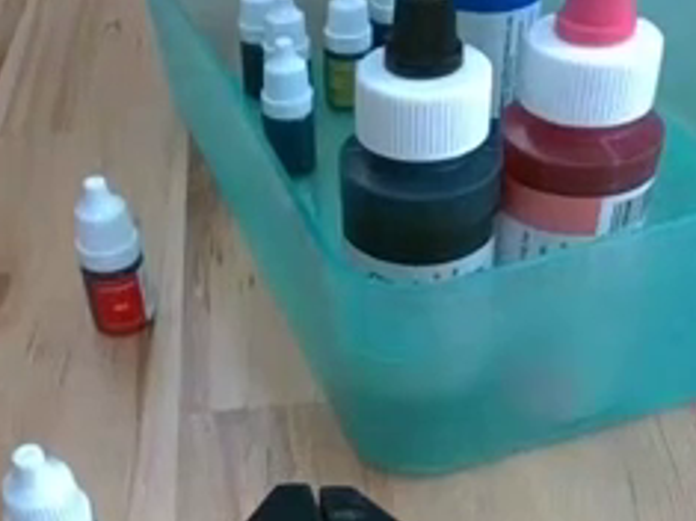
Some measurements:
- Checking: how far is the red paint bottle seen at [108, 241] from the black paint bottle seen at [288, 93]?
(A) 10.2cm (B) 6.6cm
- A
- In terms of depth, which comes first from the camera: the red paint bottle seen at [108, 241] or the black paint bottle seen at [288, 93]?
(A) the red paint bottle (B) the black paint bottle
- A
